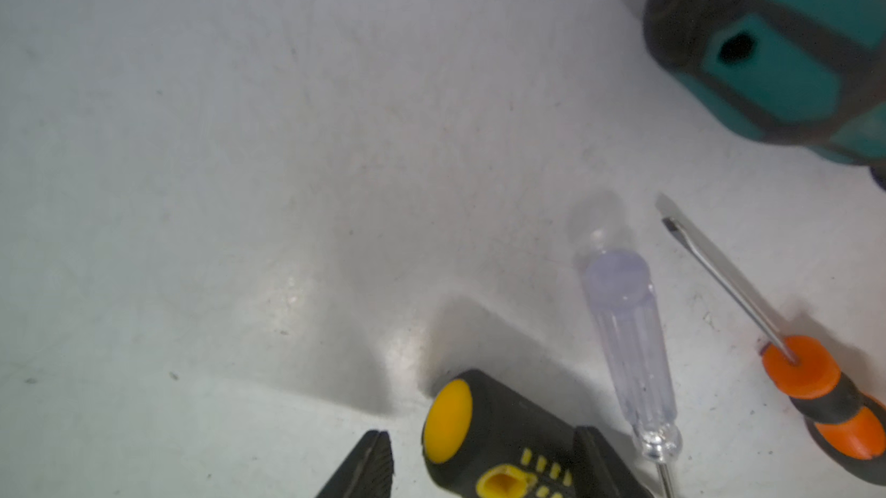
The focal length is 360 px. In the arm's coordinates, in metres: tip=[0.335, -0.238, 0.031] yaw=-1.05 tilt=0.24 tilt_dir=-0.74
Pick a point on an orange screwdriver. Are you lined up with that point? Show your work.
Orange screwdriver: pixel (857, 432)
Spot straight below the gripper: (471, 442)
Offset right in the picture: about 0.130 m
Offset up in the picture: about -0.019 m (measured in the arm's xy plane; from this camera angle, the point appears above the landing spot)
Picture right, in the arm's axes = (cos(yaw), sin(yaw)) = (cos(-1.05), sin(-1.05)) = (0.498, -0.867)
Picture up, in the arm's axes = (-sin(yaw), cos(yaw)) = (0.867, 0.498)
Move = offset right * picture right + offset up * picture up = 0.130 * (0.498, -0.867) + (-0.019) * (0.867, 0.498) = (0.048, -0.122) m
Target = tip + move = (0.335, -0.238) + (0.048, -0.122) = (0.383, -0.360) m
Distance to move = sqrt(0.048^2 + (-0.122)^2) = 0.131 m
Lined up (within 0.02 m)? 0.131 >= 0.02, so no
